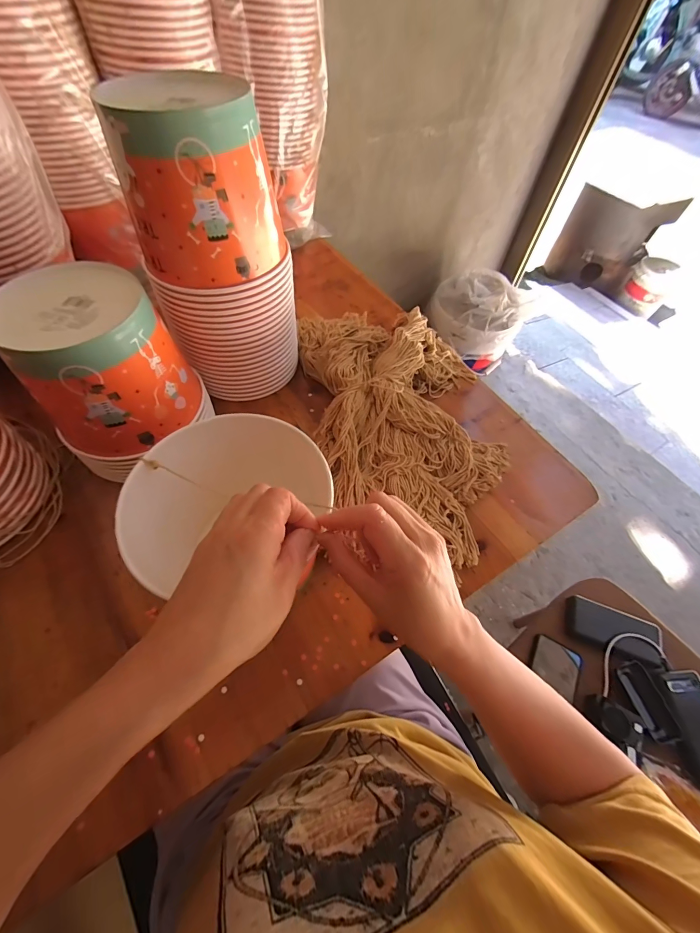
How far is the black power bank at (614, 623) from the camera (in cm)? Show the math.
Endpoints: (564, 610), (661, 646)
Real size ≈ 18.6 cm
Size in the image = √((661 − 564)² + (646 − 610)²) = 103 px
Focal length ≈ 360 px
Depth = focal length × real size ÷ size in the image = 360 × 18.6 ÷ 103 = 65.0 cm
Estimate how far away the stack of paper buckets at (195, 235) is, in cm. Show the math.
Endpoints: (165, 72), (266, 397)
Real size ≈ 38.9 cm
Size in the image = √((266 − 165)² + (397 − 72)²) = 340 px
Depth = focal length × real size ÷ size in the image = 360 × 38.9 ÷ 340 = 41.2 cm
